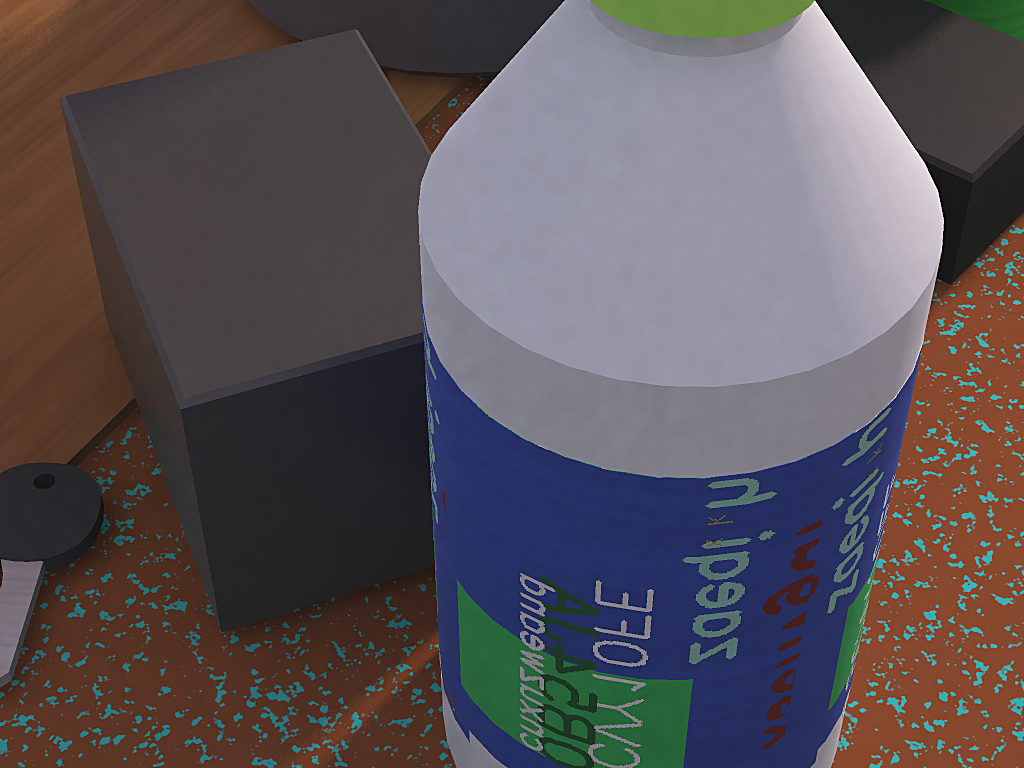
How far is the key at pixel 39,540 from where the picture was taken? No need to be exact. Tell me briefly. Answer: I'd say 343 millimeters.
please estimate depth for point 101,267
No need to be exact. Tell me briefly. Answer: The depth is 363 millimeters.
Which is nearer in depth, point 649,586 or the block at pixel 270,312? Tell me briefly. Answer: Point 649,586 is nearer.
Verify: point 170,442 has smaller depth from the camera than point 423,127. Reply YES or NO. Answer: YES
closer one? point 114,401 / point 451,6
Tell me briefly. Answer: It looks like point 114,401 is nearer.
